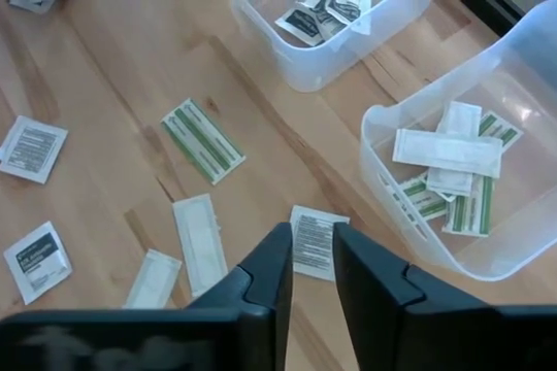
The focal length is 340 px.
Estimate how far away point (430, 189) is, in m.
0.29
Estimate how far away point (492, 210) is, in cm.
28.9
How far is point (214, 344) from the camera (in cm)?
3.3
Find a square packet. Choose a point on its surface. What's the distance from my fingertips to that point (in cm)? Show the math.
Where the fingertips would meet: at (319, 240), depth ≈ 10.9 cm
Square packet: at (317, 247), depth ≈ 29.0 cm
Forward = object depth - fingertip depth = 29.0 - 10.9 = 18.1 cm
Right of the fingertips ≈ 1.5 cm
Down from the fingertips ≈ 3.7 cm
Straight-line distance = sqrt(forward^2 + right^2 + down^2) = sqrt(18.1^2 + 1.5^2 + 3.7^2) = 18.5 cm
